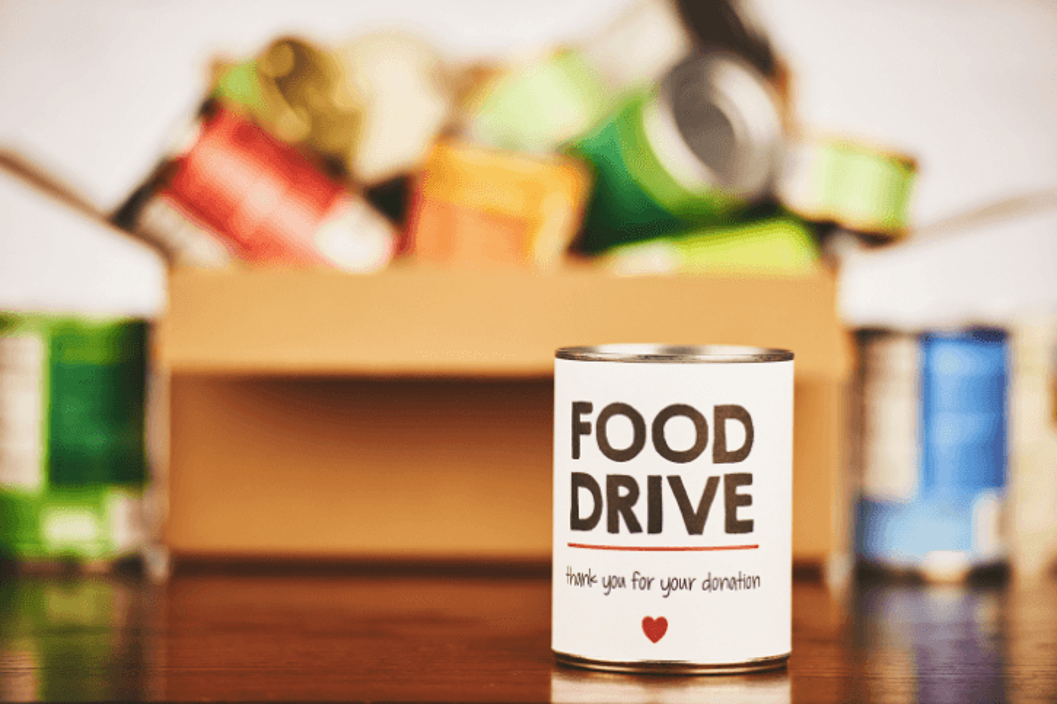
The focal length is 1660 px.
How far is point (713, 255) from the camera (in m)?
0.776
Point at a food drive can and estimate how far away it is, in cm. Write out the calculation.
Pixel: (674, 509)
Edges: (671, 346), (674, 672)
Apparent size = √((674 - 671)² + (672 - 346)²) = 326 px
True size ≈ 11.5 cm
Distance = focal length · true size / apparent size = 1660 · 11.5 / 326 = 58.6 cm
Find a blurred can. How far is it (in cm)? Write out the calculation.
Pixel: (255, 204)
Edges: (153, 181), (392, 236)
Apparent size = √((392 - 153)² + (236 - 181)²) = 245 px
True size ≈ 11.1 cm
Distance = focal length · true size / apparent size = 1660 · 11.1 / 245 = 75.2 cm
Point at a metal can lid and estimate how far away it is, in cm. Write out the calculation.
Pixel: (674, 353)
Edges: (554, 353), (790, 353)
Apparent size = 790 - 554 = 236 px
True size ≈ 8.6 cm
Distance = focal length · true size / apparent size = 1660 · 8.6 / 236 = 60.5 cm
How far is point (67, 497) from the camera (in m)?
0.769
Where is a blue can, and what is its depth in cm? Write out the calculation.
Pixel: (932, 451)
Edges: (926, 576), (938, 334)
Apparent size = √((938 - 926)² + (576 - 334)²) = 242 px
True size ≈ 11.3 cm
Distance = focal length · true size / apparent size = 1660 · 11.3 / 242 = 77.5 cm
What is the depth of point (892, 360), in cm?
77.8
